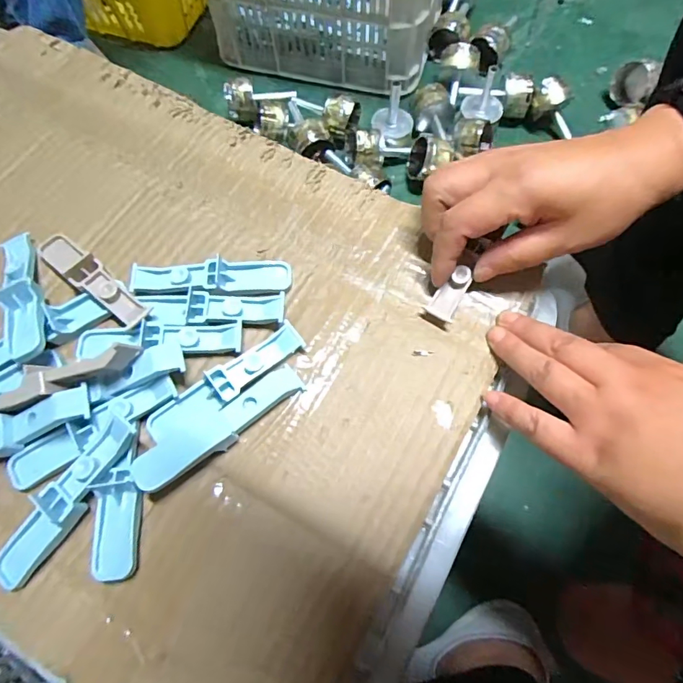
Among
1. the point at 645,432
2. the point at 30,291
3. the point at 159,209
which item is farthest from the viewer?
the point at 159,209

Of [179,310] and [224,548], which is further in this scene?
[179,310]

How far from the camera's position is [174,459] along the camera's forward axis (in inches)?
9.40

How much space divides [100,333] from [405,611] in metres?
0.236

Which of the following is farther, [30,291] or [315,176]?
[315,176]

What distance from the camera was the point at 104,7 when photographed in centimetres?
77.7

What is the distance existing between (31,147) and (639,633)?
2.154 feet

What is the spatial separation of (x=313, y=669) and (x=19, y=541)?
0.163m

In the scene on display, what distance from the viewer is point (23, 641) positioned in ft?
0.746

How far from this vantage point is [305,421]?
0.259 metres

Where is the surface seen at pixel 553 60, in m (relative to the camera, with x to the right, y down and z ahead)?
(0.369, -0.490, 0.787)

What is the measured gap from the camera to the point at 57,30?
510mm

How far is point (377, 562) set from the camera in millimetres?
237

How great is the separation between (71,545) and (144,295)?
0.479ft

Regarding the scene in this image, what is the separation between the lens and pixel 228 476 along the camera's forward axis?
0.250 meters

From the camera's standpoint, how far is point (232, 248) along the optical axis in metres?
0.304

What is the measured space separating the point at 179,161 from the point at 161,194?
3.2 centimetres

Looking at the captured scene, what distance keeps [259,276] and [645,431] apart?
22.2cm

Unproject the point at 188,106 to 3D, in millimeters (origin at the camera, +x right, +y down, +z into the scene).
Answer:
(-120, -184, 352)

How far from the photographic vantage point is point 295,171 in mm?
332

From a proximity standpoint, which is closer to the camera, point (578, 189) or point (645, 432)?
point (645, 432)

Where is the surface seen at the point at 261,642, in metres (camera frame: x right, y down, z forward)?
(-0.040, 0.149, 0.224)

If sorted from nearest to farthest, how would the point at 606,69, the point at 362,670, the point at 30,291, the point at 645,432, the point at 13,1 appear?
the point at 645,432, the point at 362,670, the point at 30,291, the point at 13,1, the point at 606,69
